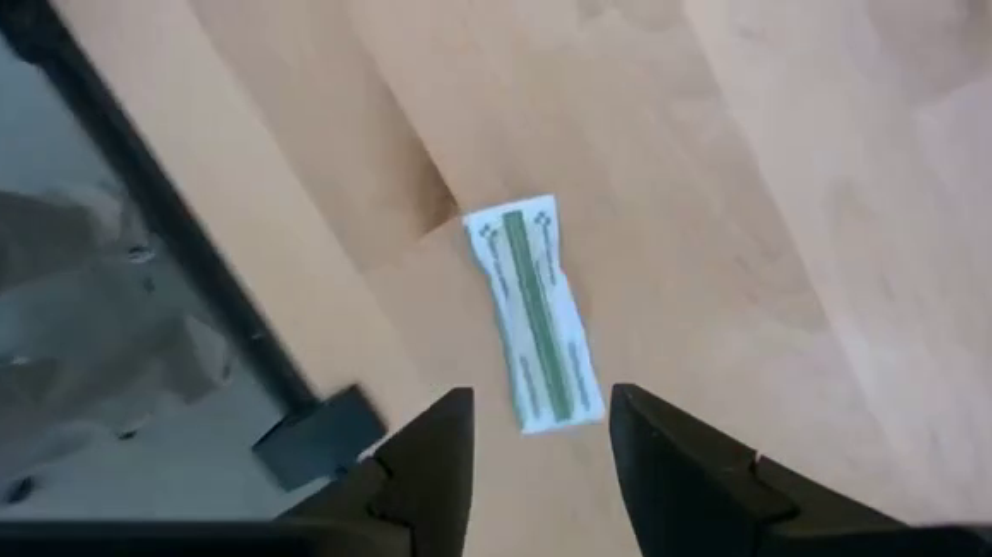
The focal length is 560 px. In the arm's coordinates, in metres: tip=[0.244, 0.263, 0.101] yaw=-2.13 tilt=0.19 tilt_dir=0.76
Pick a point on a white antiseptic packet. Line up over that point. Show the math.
White antiseptic packet: at (513, 230)
Where the gripper would land: (567, 282)
Offset right in the picture ≈ -0.020 m
Offset up in the picture ≈ 0.018 m
Picture right, in the arm's axes = (cos(yaw), sin(yaw)) = (cos(-2.13), sin(-2.13)) = (-0.531, -0.848)
Picture up, in the arm's axes = (-sin(yaw), cos(yaw)) = (0.848, -0.531)
Move = offset right × picture right + offset up × picture up = -0.020 × (-0.531, -0.848) + 0.018 × (0.848, -0.531) = (0.026, 0.007) m
Target = tip + move = (0.244, 0.263) + (0.026, 0.007) = (0.270, 0.270) m
Distance to move = √(0.026² + 0.007²) = 0.027 m
Lined up already (within 0.02 m)? 0.027 ≥ 0.02, so no
